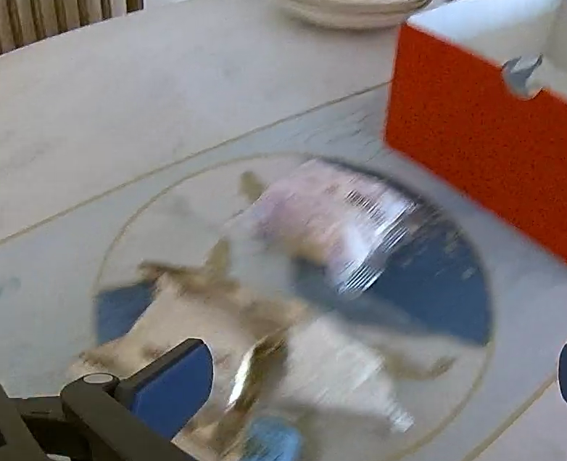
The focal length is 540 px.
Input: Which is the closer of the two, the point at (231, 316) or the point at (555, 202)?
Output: The point at (231, 316)
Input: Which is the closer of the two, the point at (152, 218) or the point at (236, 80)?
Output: The point at (152, 218)
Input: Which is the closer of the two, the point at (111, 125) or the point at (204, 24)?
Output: The point at (111, 125)
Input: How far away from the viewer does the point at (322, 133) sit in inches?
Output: 17.4 in
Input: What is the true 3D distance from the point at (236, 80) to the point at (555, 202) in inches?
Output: 12.2 in
